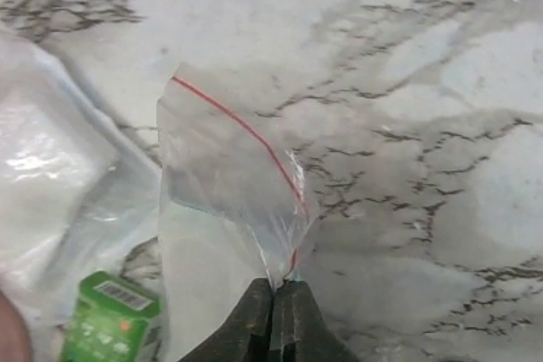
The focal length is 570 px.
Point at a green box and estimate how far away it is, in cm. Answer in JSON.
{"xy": [113, 336], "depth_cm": 21.4}
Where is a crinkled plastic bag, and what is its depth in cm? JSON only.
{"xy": [238, 203], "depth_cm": 18.5}
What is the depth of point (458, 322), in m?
0.194
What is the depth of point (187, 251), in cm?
19.3
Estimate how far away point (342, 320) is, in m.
0.206
